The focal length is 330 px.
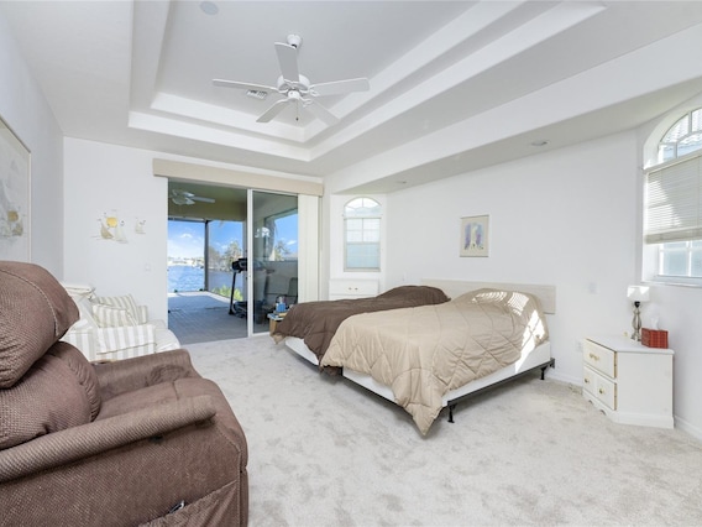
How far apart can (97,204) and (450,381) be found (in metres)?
4.53

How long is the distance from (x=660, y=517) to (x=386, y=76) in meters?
3.59

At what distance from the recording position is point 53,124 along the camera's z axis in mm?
3246

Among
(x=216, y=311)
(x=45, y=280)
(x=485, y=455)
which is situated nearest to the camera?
(x=45, y=280)

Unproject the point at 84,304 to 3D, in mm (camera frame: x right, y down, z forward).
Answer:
(-2333, 362, 2818)

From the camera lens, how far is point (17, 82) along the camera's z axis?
82.9 inches

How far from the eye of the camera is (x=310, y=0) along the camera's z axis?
90.9 inches

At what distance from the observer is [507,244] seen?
3.89 metres

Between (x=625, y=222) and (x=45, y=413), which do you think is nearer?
(x=45, y=413)

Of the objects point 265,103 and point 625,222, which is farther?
point 265,103

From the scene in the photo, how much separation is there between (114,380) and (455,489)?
1963 millimetres

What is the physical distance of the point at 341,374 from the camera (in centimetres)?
321

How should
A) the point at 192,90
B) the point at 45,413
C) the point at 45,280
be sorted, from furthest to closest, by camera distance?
1. the point at 192,90
2. the point at 45,280
3. the point at 45,413

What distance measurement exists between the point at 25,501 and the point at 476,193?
4425 mm

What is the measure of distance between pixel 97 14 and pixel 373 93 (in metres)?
2.24

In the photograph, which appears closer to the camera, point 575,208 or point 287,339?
point 575,208

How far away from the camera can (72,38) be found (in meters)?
2.12

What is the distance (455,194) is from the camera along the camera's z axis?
445 centimetres

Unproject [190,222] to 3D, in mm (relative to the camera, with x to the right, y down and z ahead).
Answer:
(-4949, -1277, 10018)

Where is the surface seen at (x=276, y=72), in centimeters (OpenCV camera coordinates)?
(-74, -188, 322)

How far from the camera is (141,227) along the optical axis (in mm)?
4318

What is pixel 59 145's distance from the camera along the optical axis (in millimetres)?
3599

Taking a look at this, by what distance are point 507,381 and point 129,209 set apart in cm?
483
